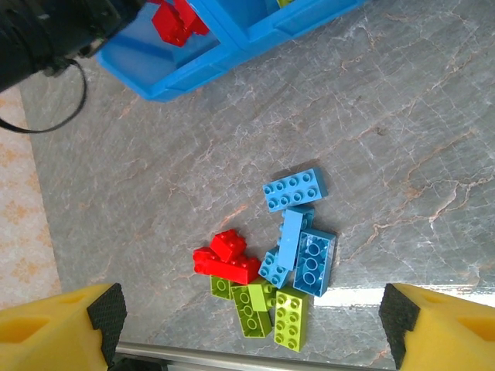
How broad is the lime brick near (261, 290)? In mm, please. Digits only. 30
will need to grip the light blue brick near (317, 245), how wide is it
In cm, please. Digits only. 3.5
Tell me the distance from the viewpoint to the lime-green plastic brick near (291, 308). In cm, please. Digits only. 32.9
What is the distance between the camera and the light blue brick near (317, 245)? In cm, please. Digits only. 30.5
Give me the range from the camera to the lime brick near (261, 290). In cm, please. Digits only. 33.7
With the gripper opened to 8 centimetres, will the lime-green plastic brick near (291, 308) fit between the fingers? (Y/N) Y.
